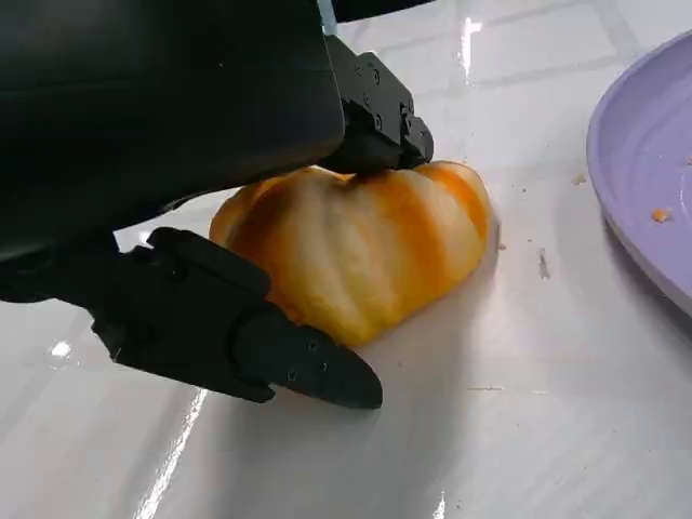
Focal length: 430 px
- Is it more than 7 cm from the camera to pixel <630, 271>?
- yep
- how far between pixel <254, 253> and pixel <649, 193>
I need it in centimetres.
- around 13.2 cm
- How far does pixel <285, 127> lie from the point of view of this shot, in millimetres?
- around 77 mm
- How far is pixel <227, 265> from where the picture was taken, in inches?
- around 3.6 in
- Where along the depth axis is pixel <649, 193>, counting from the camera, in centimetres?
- around 14.3 cm
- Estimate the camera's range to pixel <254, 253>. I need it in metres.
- around 0.126 m
